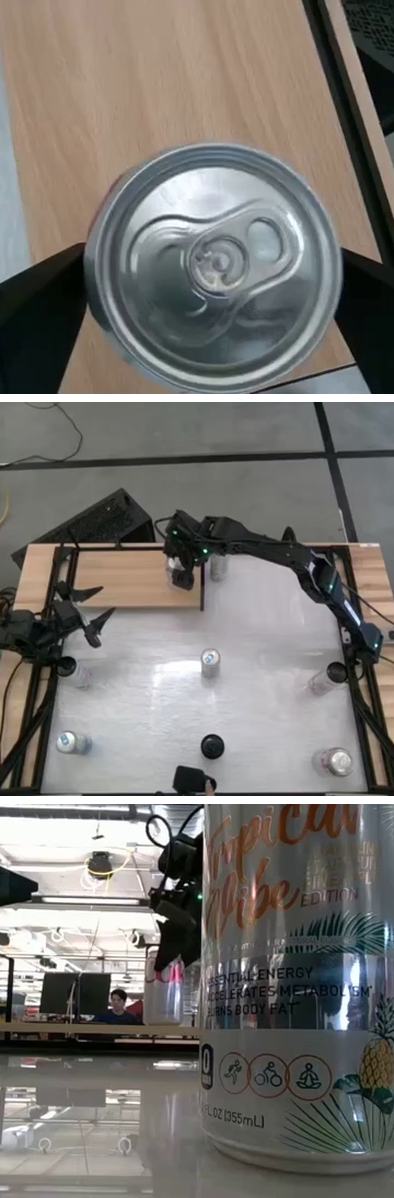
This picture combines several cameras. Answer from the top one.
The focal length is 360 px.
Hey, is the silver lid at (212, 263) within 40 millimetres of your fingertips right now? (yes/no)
Yes
